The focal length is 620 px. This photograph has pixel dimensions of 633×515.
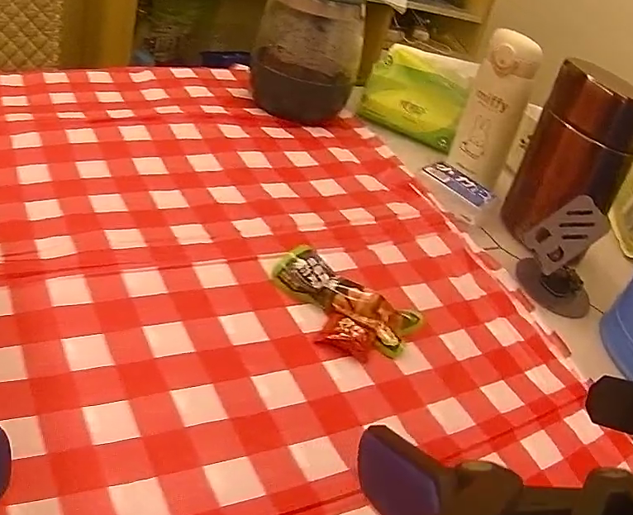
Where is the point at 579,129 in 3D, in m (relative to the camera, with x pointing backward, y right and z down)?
(-0.579, 0.273, -0.129)

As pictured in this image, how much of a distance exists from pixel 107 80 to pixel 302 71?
9.34 inches

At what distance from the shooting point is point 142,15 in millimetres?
1413

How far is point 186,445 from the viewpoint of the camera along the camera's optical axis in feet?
1.107

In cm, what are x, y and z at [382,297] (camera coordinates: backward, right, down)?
(-45.9, 4.9, 2.9)

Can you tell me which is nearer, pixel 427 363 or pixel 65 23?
pixel 427 363

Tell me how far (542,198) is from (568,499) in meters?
0.584

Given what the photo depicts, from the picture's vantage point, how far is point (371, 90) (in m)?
0.781

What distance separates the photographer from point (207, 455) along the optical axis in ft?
1.100

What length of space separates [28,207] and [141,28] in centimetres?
110.7

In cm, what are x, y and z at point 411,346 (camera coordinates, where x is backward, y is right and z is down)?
(-46.2, 7.3, 6.6)

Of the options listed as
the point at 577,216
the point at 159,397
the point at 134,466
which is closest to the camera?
the point at 134,466

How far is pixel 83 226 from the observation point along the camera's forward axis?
1.525 ft

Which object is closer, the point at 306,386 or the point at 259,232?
the point at 306,386

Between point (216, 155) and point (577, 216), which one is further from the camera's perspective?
point (216, 155)

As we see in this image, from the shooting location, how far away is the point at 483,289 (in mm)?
549

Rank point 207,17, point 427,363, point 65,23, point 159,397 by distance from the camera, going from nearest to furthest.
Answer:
point 159,397, point 427,363, point 65,23, point 207,17

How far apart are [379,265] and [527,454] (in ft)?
0.678

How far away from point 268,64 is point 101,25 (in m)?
0.747

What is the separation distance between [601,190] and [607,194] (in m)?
0.013

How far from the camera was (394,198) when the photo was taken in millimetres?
630

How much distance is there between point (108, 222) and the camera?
0.476 meters

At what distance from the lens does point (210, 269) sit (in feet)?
1.524
